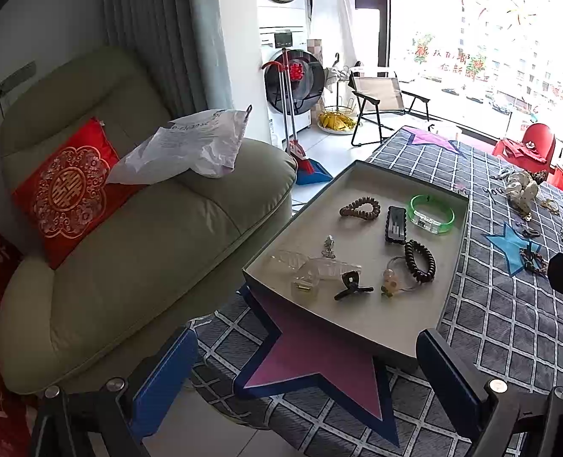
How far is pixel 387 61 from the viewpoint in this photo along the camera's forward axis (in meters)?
1.749

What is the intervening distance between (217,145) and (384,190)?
1.264ft

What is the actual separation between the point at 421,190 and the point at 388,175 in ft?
0.201

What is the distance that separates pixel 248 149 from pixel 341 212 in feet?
1.281

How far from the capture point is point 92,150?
2.194 feet

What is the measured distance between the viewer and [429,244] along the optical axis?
31.6cm

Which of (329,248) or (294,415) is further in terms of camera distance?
(329,248)

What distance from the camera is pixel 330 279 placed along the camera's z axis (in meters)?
0.296

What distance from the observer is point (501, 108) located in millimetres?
1374

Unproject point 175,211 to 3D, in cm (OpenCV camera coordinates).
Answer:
(-25.3, -4.5, 58.8)

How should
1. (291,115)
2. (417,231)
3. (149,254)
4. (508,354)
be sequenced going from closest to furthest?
(508,354), (417,231), (149,254), (291,115)

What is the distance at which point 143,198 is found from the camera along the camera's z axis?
2.177 feet

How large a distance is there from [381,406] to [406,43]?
2385 mm

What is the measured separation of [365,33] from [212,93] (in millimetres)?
1672

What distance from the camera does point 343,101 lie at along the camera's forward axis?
6.572 ft

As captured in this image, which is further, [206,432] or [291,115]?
[291,115]

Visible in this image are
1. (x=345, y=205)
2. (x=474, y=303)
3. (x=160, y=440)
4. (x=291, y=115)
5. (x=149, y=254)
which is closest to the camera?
(x=474, y=303)

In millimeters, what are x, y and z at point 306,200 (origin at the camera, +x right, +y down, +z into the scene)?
(127, -143, 1350)

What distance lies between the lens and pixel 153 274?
50.0 centimetres

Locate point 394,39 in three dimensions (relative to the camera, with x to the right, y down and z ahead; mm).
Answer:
(872, -1614, 1616)

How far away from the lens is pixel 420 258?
29.9 cm

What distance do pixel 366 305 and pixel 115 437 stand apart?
0.264 meters

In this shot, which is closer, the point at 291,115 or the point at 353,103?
the point at 291,115
